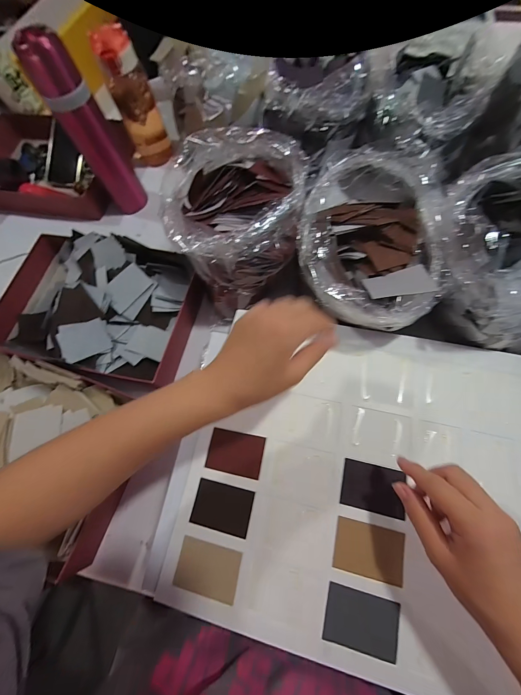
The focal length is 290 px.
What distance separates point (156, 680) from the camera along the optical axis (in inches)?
10.14

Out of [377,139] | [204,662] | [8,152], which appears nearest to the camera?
[204,662]

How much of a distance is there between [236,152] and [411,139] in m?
0.257

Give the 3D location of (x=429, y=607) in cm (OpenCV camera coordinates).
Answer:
(16.1, 24.7, 27.4)

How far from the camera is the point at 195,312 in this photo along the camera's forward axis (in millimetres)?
472

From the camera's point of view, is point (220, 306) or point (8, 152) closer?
point (220, 306)

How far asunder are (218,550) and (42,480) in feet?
0.656

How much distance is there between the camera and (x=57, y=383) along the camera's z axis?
0.390 meters

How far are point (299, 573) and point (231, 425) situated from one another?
0.168 meters

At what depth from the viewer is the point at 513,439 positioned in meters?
0.321

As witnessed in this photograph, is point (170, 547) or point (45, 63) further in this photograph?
point (45, 63)

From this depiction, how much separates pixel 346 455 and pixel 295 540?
0.104m

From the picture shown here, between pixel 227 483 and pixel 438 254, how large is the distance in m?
0.361

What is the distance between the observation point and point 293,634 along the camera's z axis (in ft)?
0.919

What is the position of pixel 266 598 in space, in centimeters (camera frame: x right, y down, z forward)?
(0.6, 25.2, 29.1)

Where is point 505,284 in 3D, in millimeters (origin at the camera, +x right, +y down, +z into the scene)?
(252, -64, 298)

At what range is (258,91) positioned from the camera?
0.496 meters

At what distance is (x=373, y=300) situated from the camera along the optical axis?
31.7cm

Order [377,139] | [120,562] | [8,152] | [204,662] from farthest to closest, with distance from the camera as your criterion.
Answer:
[8,152] > [377,139] > [120,562] > [204,662]

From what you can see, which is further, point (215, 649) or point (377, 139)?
point (377, 139)

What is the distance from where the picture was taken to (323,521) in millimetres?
310

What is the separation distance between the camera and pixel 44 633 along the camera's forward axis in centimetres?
97.3

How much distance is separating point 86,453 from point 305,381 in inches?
9.54
